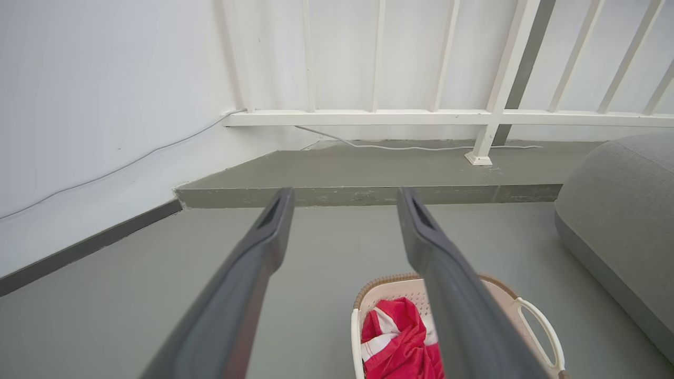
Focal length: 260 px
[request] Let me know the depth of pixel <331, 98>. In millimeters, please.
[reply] 1015 millimeters
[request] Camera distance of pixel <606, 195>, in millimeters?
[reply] 504 millimeters
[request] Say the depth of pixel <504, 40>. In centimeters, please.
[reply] 89.9 centimeters
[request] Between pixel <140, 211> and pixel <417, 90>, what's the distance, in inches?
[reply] 40.6 inches
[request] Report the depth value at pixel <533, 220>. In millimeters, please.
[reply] 755 millimeters
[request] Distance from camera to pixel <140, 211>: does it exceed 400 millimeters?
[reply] yep
